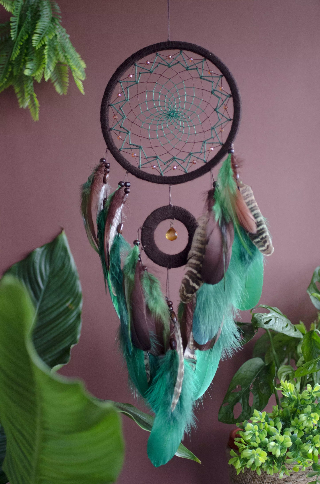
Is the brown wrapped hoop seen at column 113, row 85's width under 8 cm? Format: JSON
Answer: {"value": false}
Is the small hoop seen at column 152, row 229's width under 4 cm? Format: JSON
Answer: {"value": false}
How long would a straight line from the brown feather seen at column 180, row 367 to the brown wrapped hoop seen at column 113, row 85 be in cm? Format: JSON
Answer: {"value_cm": 40.1}
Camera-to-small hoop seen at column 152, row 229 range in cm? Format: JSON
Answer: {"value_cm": 70.5}
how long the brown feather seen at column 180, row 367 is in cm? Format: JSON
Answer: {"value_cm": 11.9}
